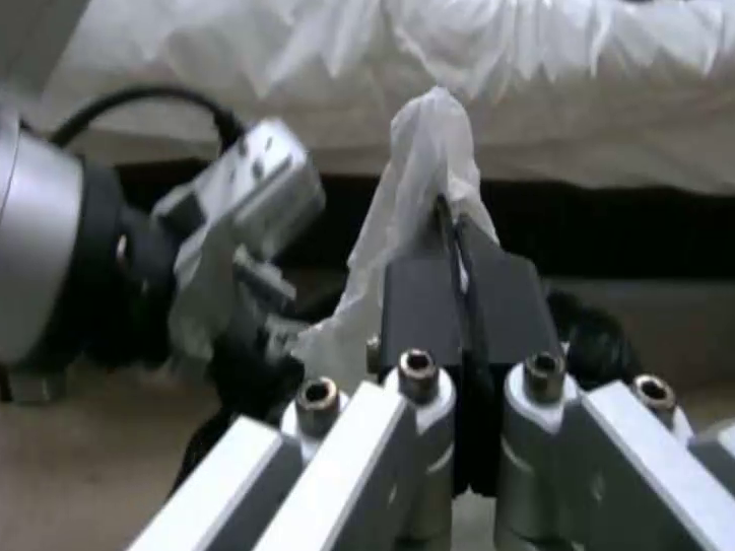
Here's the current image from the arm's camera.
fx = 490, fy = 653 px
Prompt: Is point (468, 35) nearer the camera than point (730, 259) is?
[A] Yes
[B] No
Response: A

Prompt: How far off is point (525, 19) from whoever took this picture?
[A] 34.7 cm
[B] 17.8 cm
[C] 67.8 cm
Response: C

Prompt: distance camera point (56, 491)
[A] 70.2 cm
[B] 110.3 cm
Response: A

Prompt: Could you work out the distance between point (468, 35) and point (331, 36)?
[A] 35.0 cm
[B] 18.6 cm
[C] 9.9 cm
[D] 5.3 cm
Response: B

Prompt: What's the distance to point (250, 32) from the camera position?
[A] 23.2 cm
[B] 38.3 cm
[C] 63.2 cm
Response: C

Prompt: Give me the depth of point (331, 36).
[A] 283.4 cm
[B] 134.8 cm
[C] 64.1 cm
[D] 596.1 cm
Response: C

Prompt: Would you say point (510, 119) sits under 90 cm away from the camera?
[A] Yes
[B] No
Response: A

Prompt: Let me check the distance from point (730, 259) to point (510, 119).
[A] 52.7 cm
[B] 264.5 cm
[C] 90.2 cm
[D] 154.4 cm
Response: A

